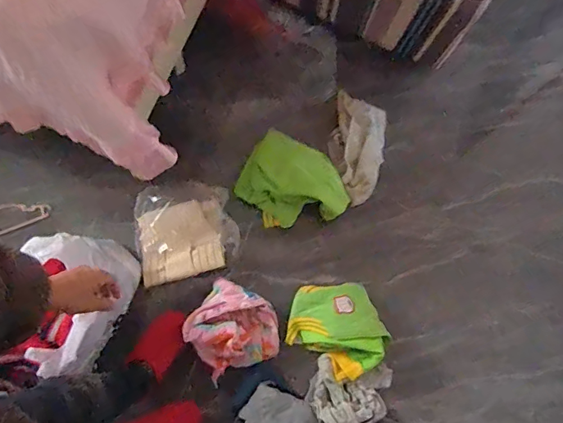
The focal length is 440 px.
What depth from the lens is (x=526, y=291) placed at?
128.1cm

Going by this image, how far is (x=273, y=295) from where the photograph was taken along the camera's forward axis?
1296 mm

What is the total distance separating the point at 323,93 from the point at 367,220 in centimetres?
44.3

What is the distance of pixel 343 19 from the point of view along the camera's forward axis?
1297mm

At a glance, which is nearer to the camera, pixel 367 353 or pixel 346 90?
pixel 367 353

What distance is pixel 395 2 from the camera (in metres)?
1.191

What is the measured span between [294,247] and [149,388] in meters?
0.556

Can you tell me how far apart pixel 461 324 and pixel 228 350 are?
0.657m

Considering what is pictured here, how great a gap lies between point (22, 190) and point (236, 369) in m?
0.966

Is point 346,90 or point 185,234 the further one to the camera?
point 346,90

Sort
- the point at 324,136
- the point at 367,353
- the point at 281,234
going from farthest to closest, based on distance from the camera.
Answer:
the point at 324,136 → the point at 281,234 → the point at 367,353

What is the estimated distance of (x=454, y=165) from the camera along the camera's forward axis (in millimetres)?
1408

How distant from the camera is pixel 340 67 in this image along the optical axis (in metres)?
1.400

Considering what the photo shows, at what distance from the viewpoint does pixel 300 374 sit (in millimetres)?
1223

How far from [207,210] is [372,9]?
732 mm

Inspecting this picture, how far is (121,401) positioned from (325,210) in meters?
0.760

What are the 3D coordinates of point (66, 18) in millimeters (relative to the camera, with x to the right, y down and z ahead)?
(-393, -352, 805)

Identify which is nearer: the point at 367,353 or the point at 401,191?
the point at 367,353

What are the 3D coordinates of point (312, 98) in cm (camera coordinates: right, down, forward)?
(10.1, -37.1, 145.1)

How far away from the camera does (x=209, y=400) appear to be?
3.923 ft

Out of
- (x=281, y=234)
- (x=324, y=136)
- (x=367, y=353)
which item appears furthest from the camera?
(x=324, y=136)

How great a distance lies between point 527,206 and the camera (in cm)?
136.0

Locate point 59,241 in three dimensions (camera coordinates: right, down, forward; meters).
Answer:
(-0.519, 0.069, 1.029)
